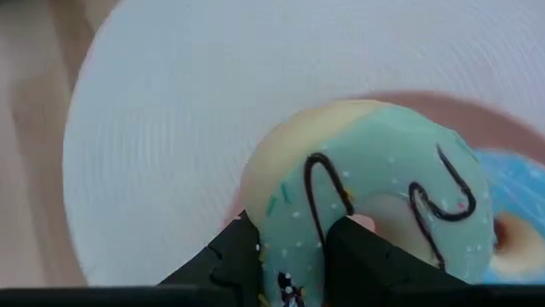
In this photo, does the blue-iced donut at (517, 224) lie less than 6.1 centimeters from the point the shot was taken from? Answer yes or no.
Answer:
no
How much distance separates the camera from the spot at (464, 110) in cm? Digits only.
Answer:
17.4
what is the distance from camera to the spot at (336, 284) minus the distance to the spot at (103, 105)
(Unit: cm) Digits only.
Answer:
-12.5
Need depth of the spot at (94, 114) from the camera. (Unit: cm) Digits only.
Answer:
20.8
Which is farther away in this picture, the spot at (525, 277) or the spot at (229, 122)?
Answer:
spot at (229, 122)
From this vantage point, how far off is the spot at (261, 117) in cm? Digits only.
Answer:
20.2
